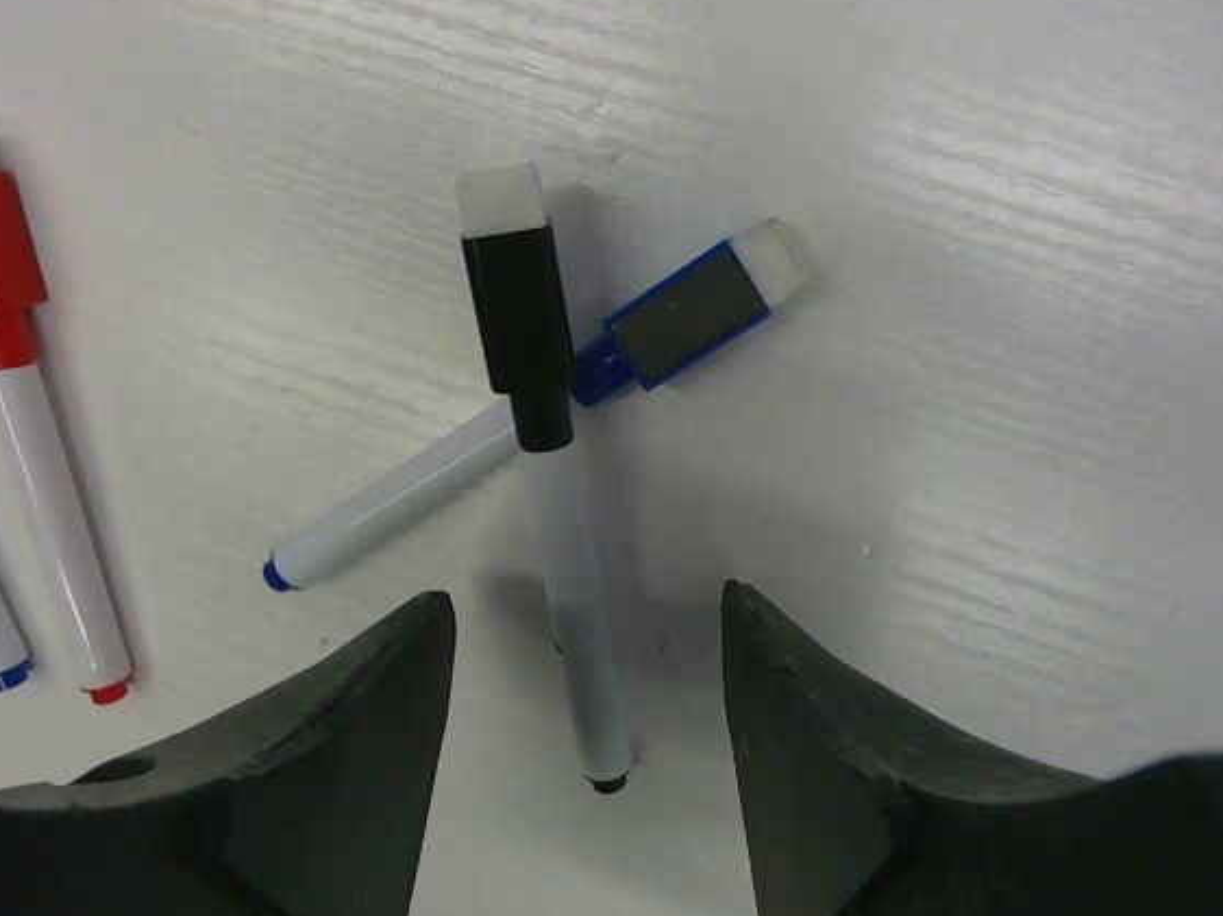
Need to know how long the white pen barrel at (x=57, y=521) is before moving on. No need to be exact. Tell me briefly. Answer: Along its longest axis, the white pen barrel at (x=57, y=521) measures 7 centimeters.
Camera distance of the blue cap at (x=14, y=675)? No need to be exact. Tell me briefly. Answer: The blue cap at (x=14, y=675) is at a depth of 18 centimeters.
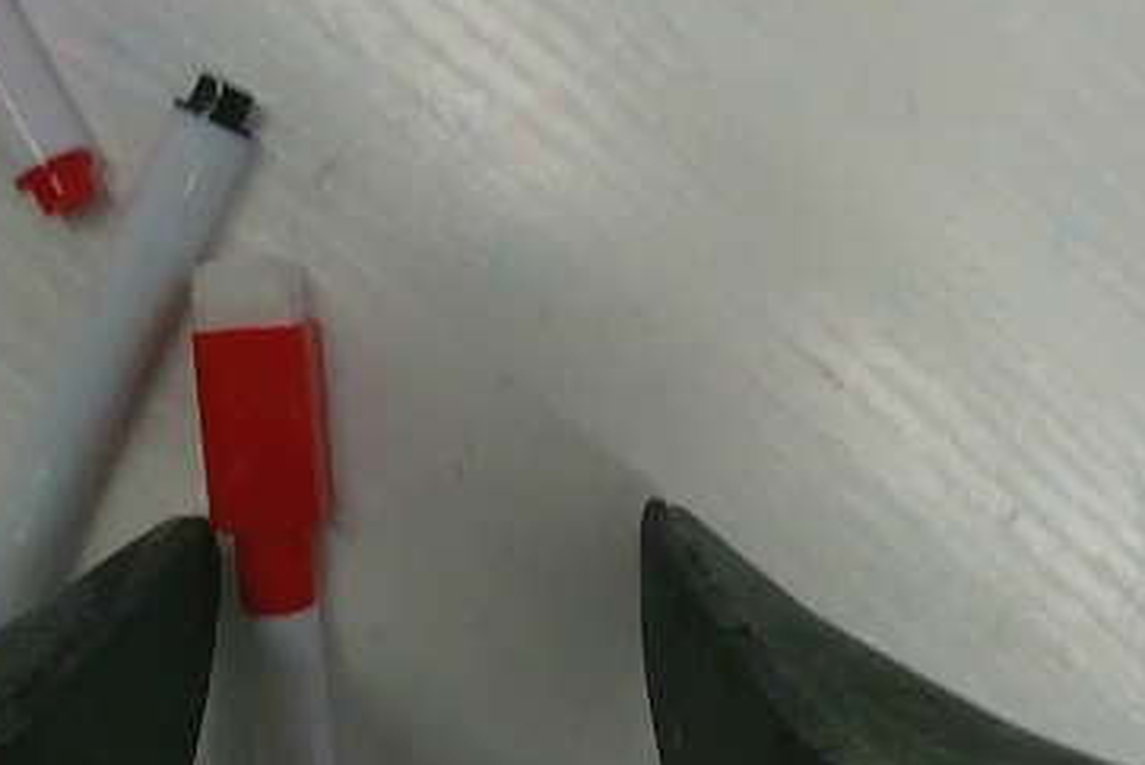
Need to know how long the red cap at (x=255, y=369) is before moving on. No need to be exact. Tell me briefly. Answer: Along its longest axis, the red cap at (x=255, y=369) measures 3 centimeters.
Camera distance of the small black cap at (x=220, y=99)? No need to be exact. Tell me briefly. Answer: The small black cap at (x=220, y=99) is at a depth of 14 centimeters.
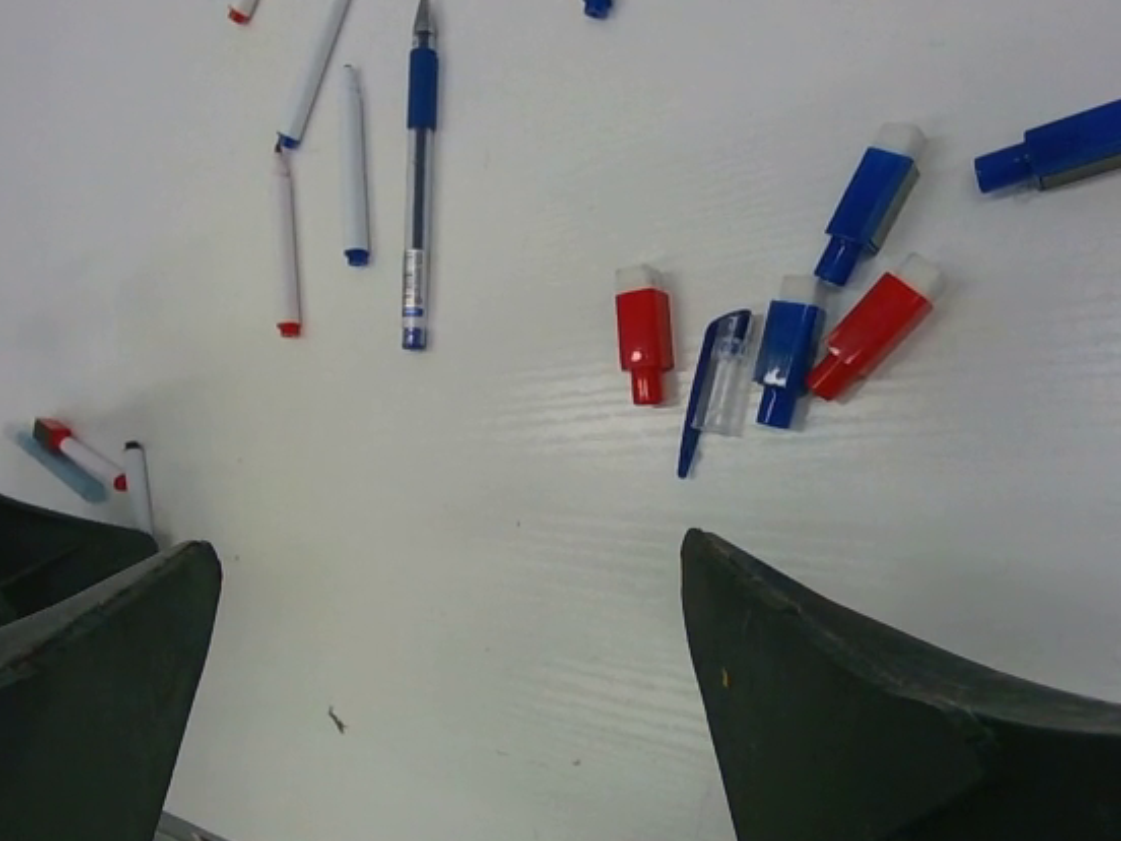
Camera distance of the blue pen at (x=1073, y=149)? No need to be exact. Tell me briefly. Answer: The blue pen at (x=1073, y=149) is at a depth of 17 centimeters.
